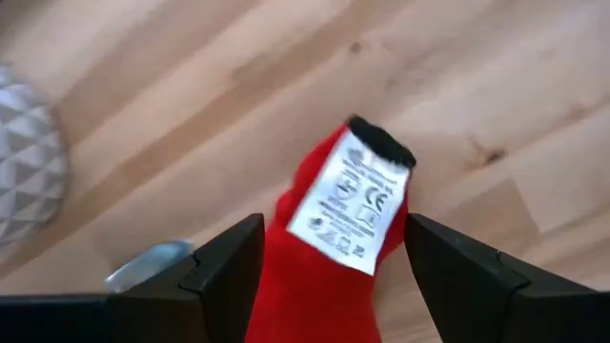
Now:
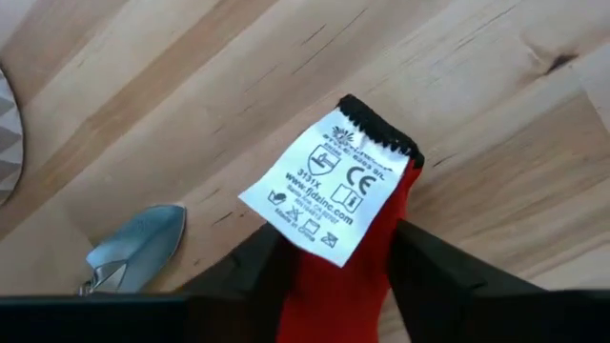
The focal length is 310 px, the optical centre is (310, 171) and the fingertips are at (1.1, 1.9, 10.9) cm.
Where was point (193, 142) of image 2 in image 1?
[204, 192]
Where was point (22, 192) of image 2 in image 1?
[58, 221]
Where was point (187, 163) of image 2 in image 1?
[198, 208]
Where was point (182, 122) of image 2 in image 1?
[195, 176]
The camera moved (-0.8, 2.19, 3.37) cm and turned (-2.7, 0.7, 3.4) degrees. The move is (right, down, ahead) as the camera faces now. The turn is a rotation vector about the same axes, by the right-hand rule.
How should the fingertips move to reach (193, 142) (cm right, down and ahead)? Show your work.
In image 1: (204, 192)
Lens distortion: small
Corrected for the turn = (204, 192) rotated by (2.7, -0.7, -3.4) degrees = (201, 184)
Shift in y = 184 - 142 = 42 px
Pixels from centre = 184 - 171 = 13 px
Depth = (focal length × move down - pixels from centre × move ahead) / shift = (310 × 2.19 - 13 × 3.37) / 42 = (678.9 - 43.81) / 42 = 635.09 / 42 = 15.1 cm
Right of the camera = (x - centre x) × depth / focal length = (193 - 310) × 15.1 / 310 = -5.7 cm
Down from the camera = (y - centre y) × depth / focal length = (142 - 171) × 15.1 / 310 = -1.4 cm
Offset = (right, down, depth) - fingertips = (-5.7, -1.4, 15.1) - (1.1, 1.9, 10.9) = (-6.8, -3.3, 4.2) cm
Between the fingers? no
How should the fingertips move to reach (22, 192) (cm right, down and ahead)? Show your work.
In image 1: (58, 221)
Lens distortion: small
Corrected for the turn = (58, 221) rotated by (2.7, -0.7, -3.4) degrees = (57, 222)
Shift in x = 57 - 22 = 35 px
Pixels from centre = 57 - 310 = -253 px
Depth = (focal length × move right - pixels from centre × move ahead) / shift = (310 × (-0.8) - (-253) × 3.37) / 35 = (-248 - (-852.61)) / 35 = 604.61 / 35 = 17.3 cm
Right of the camera ≈ -16.3 cm
Down from the camera ≈ 1.2 cm
Offset = (right, down, depth) - fingertips = (-16.3, 1.2, 17.3) - (1.1, 1.9, 10.9) = (-17.4, -0.7, 6.4) cm
Between the fingers? no
